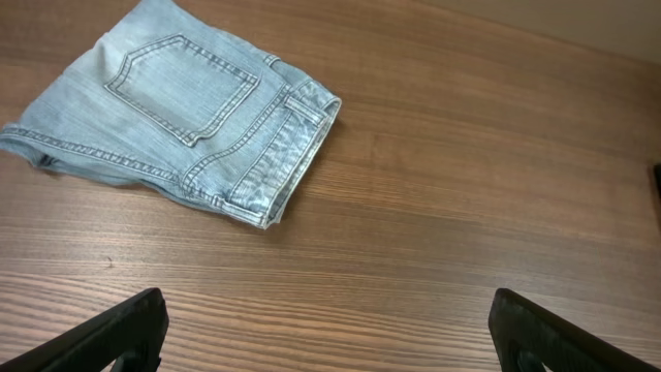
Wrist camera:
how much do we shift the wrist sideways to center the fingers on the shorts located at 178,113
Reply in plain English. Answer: Roughly 16.6 cm left.
